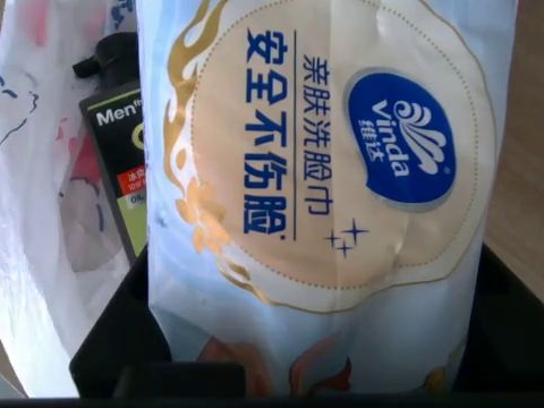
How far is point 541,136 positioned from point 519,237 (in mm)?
72

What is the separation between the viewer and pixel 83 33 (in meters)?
0.197

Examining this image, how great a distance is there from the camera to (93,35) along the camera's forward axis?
20.0cm

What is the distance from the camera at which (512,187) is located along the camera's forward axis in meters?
0.235

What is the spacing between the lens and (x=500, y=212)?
0.763 ft

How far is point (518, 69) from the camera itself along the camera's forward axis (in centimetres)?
25.3

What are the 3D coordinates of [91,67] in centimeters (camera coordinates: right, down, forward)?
(-10.1, -7.6, 19.9)

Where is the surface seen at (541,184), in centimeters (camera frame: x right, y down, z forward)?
(17.5, -1.3, 23.6)

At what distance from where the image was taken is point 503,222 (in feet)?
0.758

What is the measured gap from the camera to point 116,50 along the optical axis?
0.203 m

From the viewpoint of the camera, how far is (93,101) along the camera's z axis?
7.41 inches

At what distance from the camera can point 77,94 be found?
0.646 ft

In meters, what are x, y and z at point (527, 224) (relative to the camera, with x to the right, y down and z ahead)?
(0.162, 0.013, 0.231)
